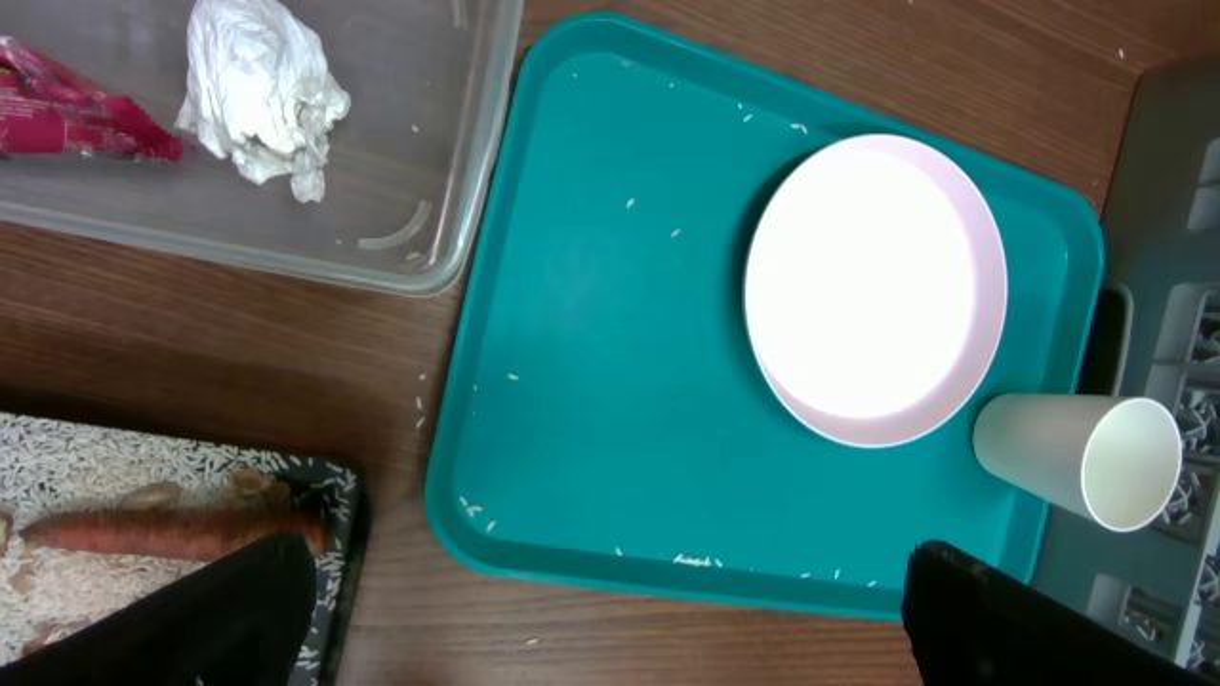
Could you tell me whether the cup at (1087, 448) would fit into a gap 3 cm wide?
Nope.
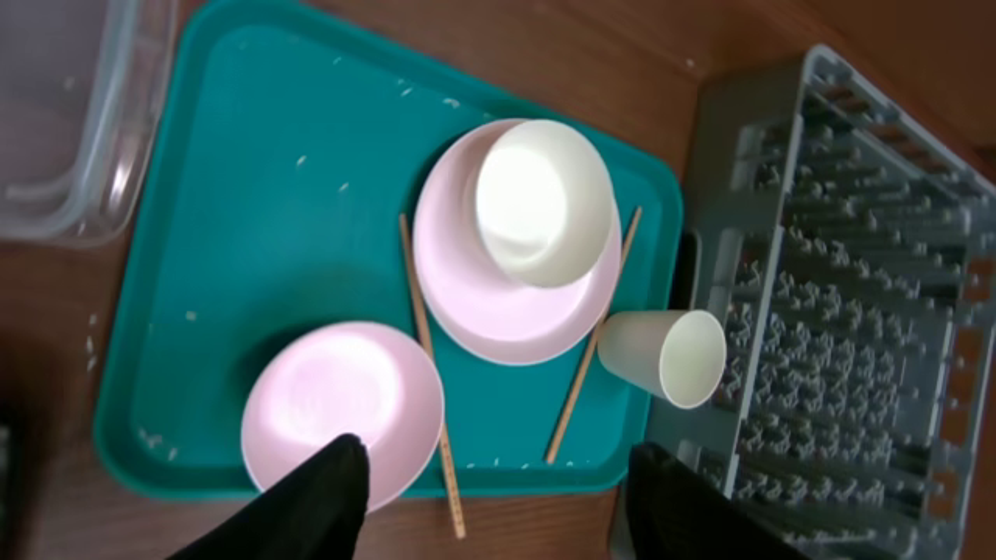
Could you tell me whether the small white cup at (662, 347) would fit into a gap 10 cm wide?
Yep.
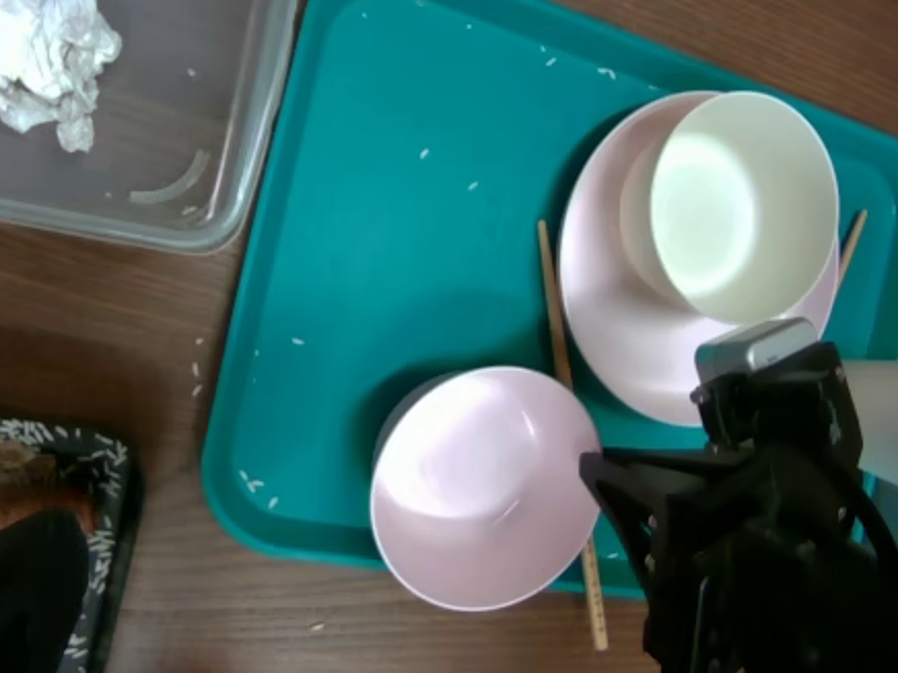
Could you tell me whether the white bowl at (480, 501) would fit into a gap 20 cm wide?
Yep.
